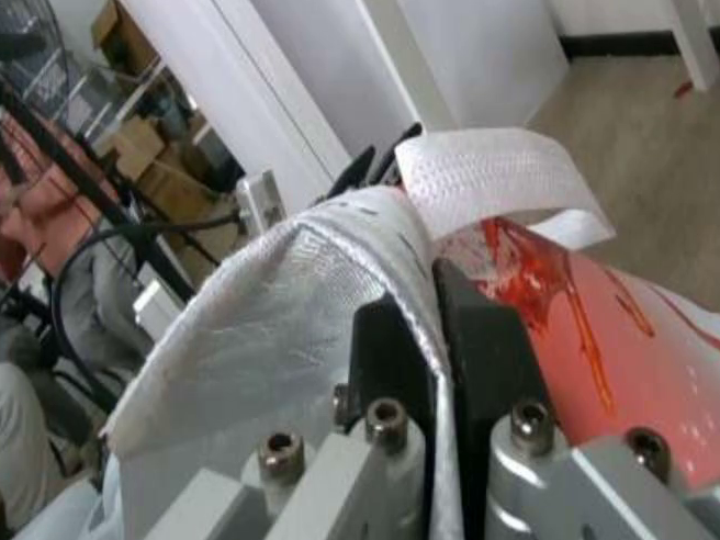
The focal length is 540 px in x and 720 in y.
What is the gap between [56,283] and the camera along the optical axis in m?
1.901

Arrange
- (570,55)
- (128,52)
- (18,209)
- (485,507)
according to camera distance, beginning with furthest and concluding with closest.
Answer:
(128,52)
(18,209)
(570,55)
(485,507)

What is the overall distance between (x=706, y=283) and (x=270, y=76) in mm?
830

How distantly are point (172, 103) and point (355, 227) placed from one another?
419.9 cm

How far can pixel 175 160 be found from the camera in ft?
11.762

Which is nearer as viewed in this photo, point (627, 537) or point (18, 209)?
point (627, 537)

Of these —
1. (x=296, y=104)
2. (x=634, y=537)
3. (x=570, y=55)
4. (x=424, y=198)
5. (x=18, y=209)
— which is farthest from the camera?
(x=18, y=209)

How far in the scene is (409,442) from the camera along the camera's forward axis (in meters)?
0.094

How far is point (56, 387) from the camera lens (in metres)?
2.027

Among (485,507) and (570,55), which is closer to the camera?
(485,507)

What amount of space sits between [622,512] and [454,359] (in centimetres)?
4.5

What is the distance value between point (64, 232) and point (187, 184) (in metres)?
1.600

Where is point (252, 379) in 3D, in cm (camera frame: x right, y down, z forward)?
(-3.3, 2.5, 16.4)

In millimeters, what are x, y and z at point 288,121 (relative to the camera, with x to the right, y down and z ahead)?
(-148, -230, 1105)

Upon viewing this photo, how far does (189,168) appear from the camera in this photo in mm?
3671

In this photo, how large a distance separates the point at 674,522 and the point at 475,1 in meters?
1.392

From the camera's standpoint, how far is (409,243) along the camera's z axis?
0.138 m

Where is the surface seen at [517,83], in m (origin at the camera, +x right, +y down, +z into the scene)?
(0.426, -0.376, 1.417)

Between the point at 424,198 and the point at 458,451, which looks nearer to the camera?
the point at 458,451

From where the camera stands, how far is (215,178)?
3677 mm

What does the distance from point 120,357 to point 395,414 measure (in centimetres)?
197.7

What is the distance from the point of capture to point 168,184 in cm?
345.8

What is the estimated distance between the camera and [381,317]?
11.8 centimetres
